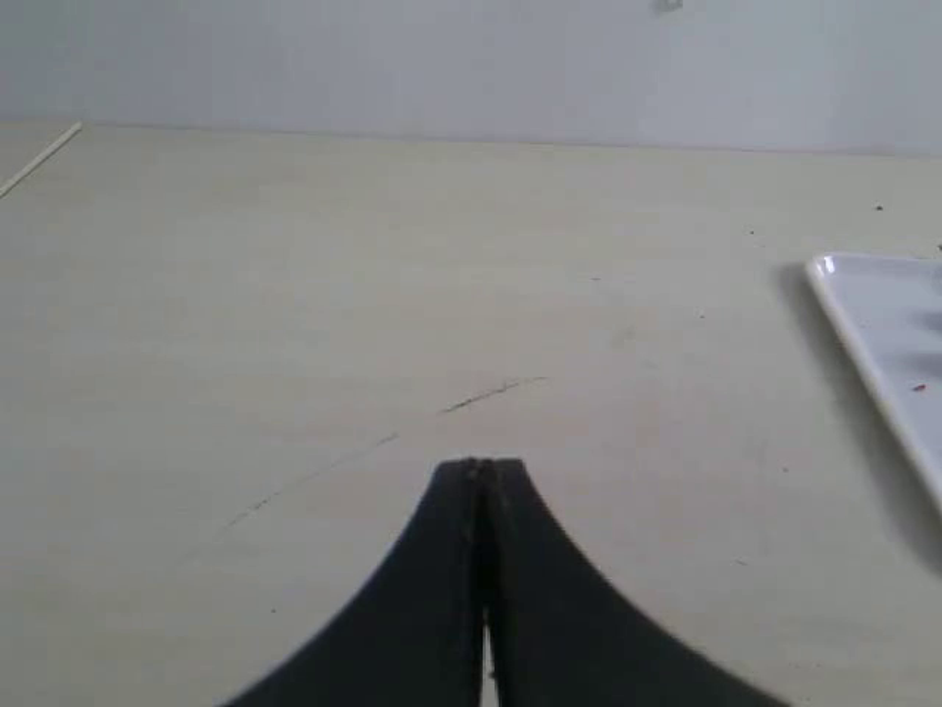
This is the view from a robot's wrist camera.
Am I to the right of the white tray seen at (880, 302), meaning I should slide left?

No

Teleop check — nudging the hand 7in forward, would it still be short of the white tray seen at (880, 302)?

Yes

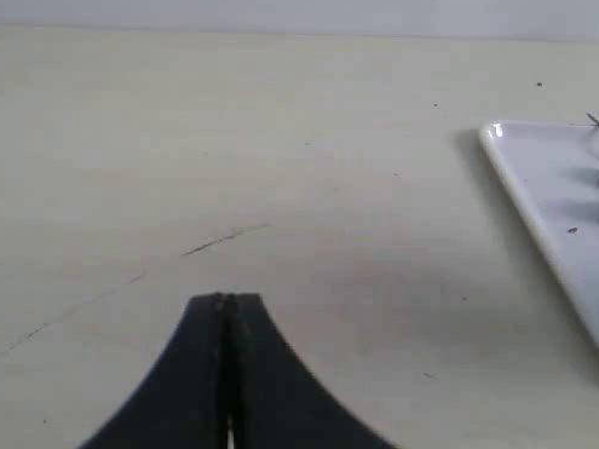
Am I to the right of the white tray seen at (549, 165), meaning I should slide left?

No

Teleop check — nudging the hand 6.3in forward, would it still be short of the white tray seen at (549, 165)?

Yes

